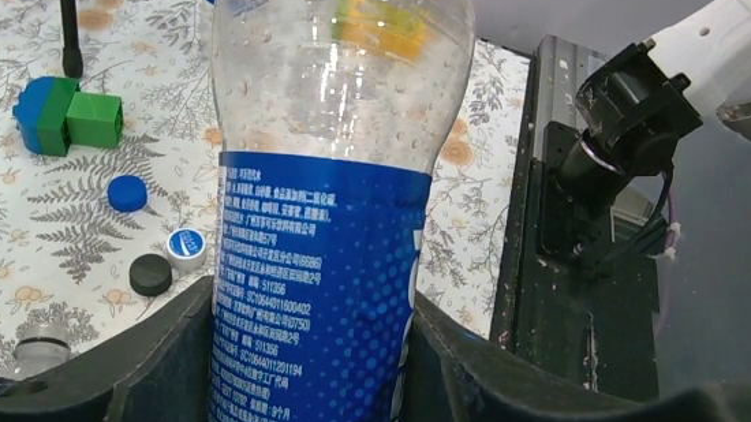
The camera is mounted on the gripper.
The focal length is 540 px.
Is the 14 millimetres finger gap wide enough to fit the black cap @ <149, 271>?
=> no
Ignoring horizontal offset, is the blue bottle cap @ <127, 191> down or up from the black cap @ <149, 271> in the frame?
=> up
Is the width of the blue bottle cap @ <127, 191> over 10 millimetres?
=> yes
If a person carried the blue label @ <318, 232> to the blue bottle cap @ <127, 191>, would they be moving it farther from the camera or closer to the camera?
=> farther
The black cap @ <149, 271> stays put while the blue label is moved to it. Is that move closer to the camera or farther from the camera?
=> farther
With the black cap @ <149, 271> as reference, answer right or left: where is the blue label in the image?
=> right
